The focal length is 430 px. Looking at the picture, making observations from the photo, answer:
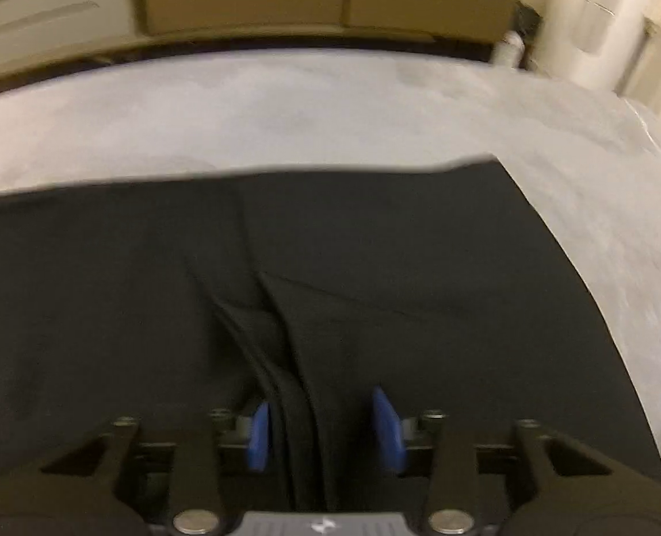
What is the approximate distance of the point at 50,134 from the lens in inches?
9.47

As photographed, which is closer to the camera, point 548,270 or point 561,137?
point 548,270

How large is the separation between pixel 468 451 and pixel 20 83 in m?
1.583

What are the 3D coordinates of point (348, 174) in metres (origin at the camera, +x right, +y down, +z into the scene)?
(0.009, -0.048, 0.215)

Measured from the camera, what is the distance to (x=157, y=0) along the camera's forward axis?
95.5 centimetres

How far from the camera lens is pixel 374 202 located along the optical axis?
0.664ft

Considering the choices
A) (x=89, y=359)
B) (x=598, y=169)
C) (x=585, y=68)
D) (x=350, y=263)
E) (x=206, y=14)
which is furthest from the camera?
(x=585, y=68)

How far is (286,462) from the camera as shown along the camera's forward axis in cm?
12.4

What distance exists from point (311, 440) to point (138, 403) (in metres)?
0.060

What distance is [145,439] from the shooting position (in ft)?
0.275

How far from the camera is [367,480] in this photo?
12.4 cm

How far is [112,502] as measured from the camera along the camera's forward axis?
5.7cm

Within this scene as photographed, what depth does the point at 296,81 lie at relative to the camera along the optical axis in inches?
11.71

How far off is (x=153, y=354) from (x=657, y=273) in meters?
0.283

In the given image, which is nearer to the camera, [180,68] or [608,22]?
[180,68]

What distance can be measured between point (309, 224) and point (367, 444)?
0.321 ft

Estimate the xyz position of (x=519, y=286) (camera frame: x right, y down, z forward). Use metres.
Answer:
(0.084, 0.007, 0.178)

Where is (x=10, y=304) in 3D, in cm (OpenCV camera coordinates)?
(-13.7, 1.3, 14.7)

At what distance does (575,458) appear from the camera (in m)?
0.074

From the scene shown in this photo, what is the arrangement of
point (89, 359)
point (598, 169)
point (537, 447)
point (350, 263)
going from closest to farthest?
point (537, 447)
point (89, 359)
point (350, 263)
point (598, 169)

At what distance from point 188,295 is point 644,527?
0.157 meters

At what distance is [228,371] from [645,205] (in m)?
0.311

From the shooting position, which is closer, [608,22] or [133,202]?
[133,202]
